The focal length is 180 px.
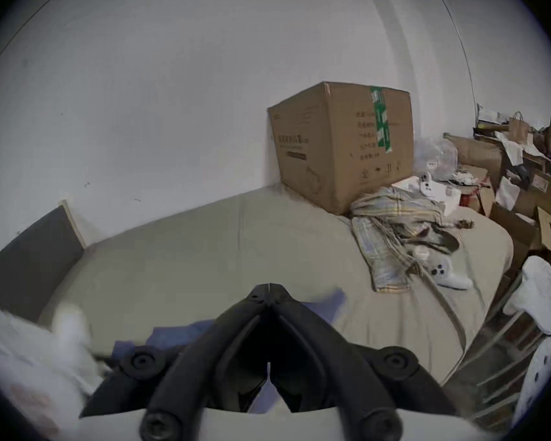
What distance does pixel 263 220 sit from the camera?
749 mm

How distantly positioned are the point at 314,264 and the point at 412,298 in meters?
0.262

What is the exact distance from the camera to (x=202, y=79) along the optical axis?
782mm

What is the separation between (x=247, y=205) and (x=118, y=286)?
0.693 m

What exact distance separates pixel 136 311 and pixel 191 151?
33.94 inches

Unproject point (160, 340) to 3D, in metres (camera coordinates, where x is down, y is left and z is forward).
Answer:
(0.266, 0.246, 0.293)

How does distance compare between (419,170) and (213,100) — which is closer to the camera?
(419,170)

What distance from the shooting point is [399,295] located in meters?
0.321

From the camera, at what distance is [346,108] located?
52.3 centimetres

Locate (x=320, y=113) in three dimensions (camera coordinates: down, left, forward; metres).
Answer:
(-0.365, -0.159, 0.554)

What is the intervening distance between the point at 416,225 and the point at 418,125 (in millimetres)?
1909

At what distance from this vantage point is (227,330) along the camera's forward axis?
6.6 centimetres

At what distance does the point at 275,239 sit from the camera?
60.5 centimetres

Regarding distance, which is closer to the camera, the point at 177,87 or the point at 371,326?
the point at 371,326

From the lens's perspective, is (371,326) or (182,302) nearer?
(371,326)

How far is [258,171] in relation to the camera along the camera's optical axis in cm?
112.3

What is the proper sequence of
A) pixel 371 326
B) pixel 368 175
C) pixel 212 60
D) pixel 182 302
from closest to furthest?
pixel 371 326, pixel 182 302, pixel 368 175, pixel 212 60

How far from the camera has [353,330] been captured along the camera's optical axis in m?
0.286

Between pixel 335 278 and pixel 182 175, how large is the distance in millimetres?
964

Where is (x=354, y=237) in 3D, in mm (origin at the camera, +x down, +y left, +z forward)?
(55, -243, 536)

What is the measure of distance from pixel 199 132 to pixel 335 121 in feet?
2.485

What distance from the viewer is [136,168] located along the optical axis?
2.756 feet

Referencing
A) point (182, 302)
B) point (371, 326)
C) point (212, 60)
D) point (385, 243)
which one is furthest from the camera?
point (212, 60)
